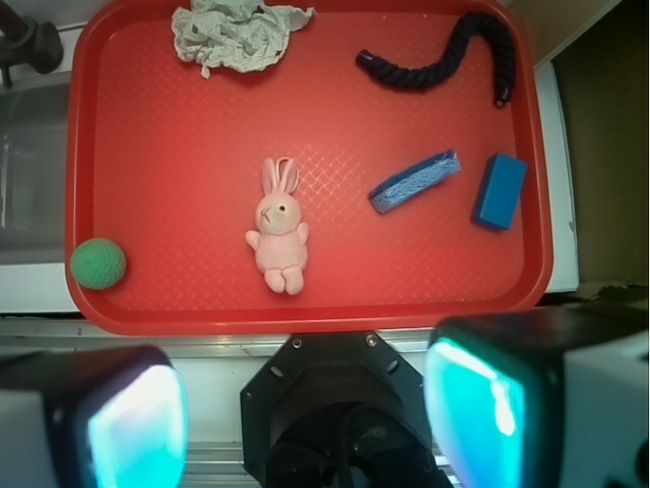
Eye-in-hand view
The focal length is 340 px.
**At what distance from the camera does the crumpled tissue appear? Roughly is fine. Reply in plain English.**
The crumpled tissue has a depth from the camera of 11 inches.

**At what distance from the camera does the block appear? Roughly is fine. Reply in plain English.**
The block has a depth from the camera of 11 inches.

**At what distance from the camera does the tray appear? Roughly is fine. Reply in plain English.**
The tray has a depth from the camera of 11 inches.

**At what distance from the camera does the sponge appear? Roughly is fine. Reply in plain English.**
The sponge has a depth from the camera of 10 inches.

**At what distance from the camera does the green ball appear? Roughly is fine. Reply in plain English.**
The green ball has a depth from the camera of 10 inches.

